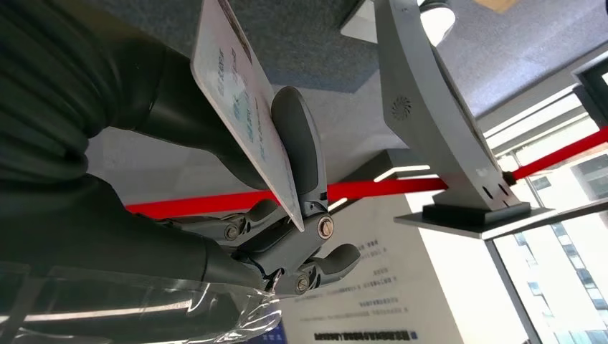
Less than 8 m from the camera: is that where pixel [525, 310] is?
[A] Yes
[B] No
[A]
Which is closer to the camera if you compare pixel [458, 38] and pixel [573, 104]?
[A] pixel [458, 38]
[B] pixel [573, 104]
[A]
How far back from the lens is pixel [430, 259]?
[A] 3.02 m
[B] 0.74 m
[C] 1.49 m
[D] 0.37 m
[A]
Is pixel [362, 299] nearer to the camera than pixel [567, 58], or the other way round?
[A] pixel [567, 58]
[B] pixel [362, 299]
[A]
What's the camera depth reading for pixel [391, 240]?
[A] 31.84 m
[B] 15.08 m
[C] 7.14 m
[D] 3.38 m
[D]
